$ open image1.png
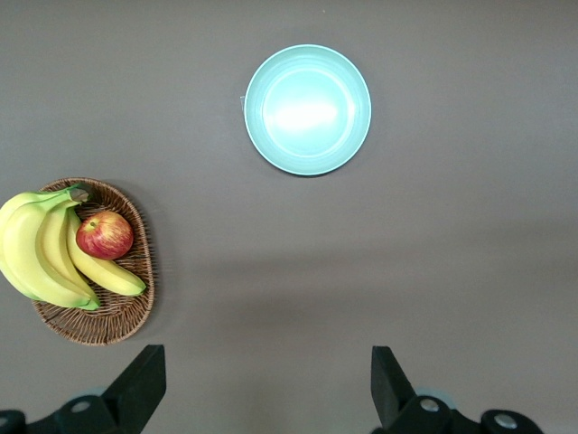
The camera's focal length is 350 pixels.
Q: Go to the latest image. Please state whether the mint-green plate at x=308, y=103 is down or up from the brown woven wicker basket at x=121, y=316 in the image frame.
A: Up
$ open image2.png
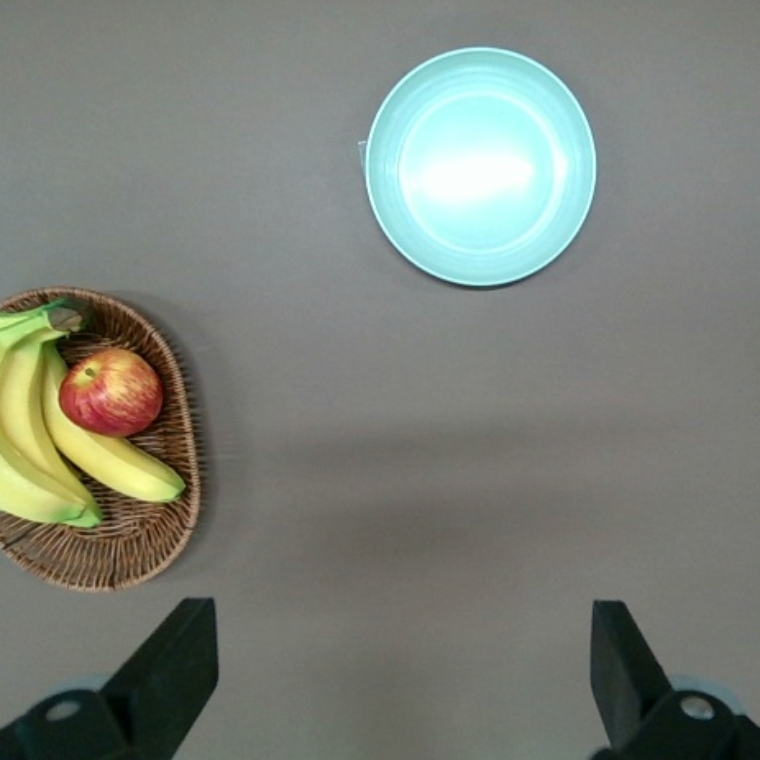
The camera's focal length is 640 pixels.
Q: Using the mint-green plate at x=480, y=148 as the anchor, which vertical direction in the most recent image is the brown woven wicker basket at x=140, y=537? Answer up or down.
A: Down
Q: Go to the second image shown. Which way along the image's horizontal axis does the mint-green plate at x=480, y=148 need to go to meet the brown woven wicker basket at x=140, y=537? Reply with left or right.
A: Left
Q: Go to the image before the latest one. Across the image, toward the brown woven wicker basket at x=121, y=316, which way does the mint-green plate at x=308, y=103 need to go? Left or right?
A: Left
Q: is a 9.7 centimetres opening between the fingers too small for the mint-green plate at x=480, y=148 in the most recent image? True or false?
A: True
